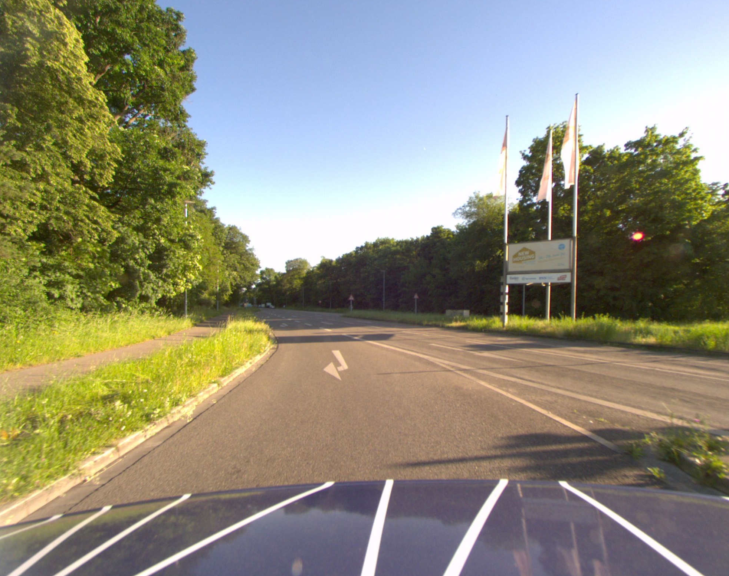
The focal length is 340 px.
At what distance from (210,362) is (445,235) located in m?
60.7

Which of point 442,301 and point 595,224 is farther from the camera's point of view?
point 442,301

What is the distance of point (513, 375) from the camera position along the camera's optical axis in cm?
761

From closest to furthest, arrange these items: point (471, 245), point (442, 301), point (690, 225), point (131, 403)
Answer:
point (131, 403) < point (690, 225) < point (471, 245) < point (442, 301)

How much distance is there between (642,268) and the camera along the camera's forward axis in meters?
27.8

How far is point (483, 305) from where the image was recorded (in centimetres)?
4179

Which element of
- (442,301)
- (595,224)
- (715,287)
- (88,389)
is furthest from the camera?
(442,301)

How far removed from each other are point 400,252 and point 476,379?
215ft

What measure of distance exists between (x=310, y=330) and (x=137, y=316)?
29.9 feet

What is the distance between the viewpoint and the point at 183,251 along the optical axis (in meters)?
20.9

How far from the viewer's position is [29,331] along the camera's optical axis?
1056 cm

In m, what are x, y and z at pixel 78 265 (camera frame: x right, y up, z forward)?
(-12.91, 0.94, 16.62)

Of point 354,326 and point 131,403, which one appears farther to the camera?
point 354,326

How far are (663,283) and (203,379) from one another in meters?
35.7

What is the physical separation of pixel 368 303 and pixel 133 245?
202 ft

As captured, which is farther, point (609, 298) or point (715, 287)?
point (609, 298)

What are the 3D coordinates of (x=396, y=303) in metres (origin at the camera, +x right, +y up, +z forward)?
(6.65, -3.12, 66.06)

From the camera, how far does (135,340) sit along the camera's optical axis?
13488 mm

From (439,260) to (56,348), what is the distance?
51618 mm

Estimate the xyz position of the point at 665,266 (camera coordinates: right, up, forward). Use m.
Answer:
(26.57, 1.92, 27.82)

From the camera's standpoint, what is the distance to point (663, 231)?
25149 millimetres

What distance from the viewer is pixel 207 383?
22.2 ft

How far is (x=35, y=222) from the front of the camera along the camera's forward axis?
549 inches
